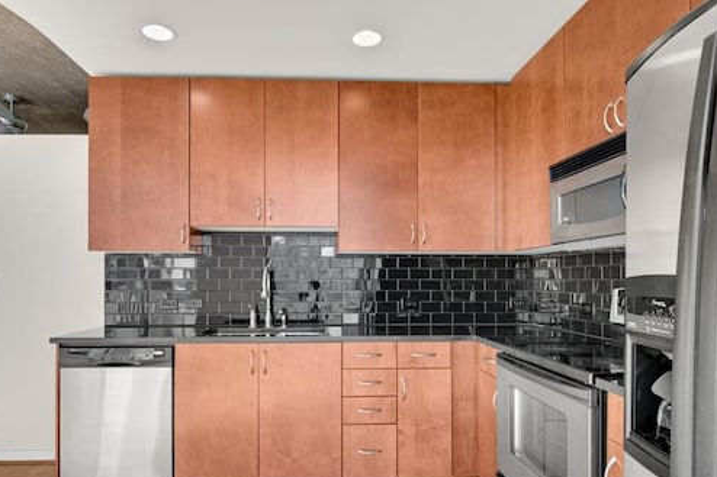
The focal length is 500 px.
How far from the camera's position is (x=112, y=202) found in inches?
115

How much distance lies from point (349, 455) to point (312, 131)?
1893mm

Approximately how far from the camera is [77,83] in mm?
3563

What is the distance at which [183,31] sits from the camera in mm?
2468

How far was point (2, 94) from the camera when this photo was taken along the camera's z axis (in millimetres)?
3725

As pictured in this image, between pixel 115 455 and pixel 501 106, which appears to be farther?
pixel 501 106

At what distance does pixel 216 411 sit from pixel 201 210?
116 cm

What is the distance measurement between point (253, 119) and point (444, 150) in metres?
1.17

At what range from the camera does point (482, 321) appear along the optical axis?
342 cm

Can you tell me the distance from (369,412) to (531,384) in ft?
3.48

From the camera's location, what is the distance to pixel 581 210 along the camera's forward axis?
7.22 ft

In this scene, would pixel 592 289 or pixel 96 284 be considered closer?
pixel 592 289

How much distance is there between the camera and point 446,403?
2.80 metres

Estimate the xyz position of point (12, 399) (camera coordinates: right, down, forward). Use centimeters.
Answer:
(-235, 109, 327)

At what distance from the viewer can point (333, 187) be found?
3.03m

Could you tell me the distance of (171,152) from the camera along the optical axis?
296cm

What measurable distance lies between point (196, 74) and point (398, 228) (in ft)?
4.93

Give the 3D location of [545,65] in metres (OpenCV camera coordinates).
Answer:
(0.93, -0.86, 2.59)

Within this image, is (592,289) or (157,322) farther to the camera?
(157,322)

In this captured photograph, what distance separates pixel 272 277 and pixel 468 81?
1.74 meters

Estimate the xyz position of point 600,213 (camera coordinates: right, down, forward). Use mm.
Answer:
(969, -96, 2059)
